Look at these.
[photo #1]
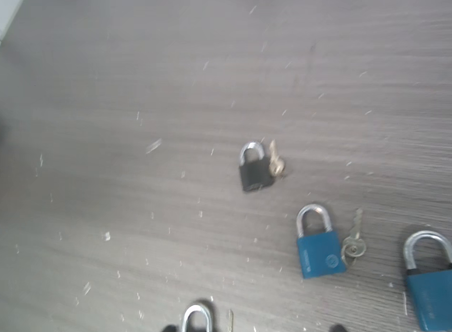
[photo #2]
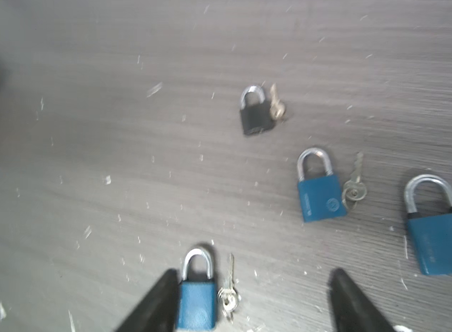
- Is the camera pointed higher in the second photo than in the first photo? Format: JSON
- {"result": "no"}
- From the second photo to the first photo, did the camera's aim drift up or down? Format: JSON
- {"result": "up"}
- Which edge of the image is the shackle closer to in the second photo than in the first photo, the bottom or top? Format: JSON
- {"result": "top"}
